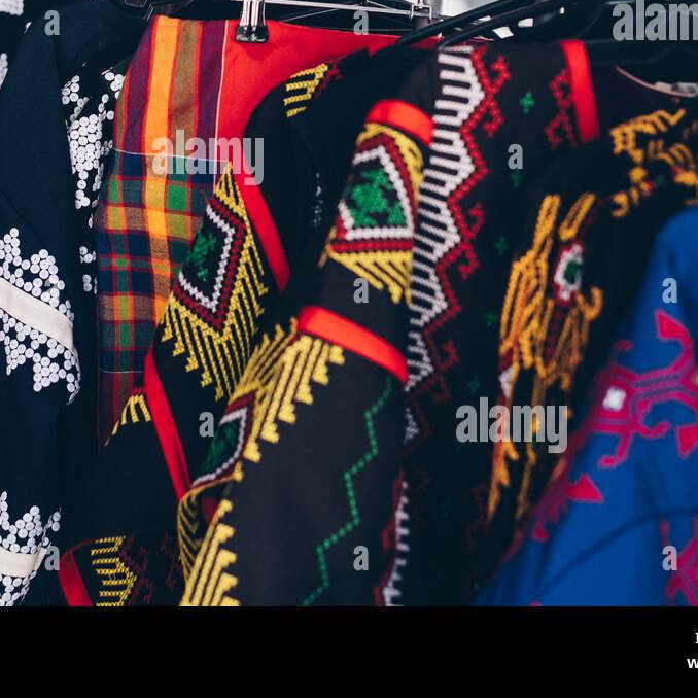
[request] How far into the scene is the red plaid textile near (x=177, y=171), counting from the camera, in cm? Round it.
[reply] 156 cm.
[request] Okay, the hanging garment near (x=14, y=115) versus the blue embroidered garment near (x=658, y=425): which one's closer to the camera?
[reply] The blue embroidered garment.
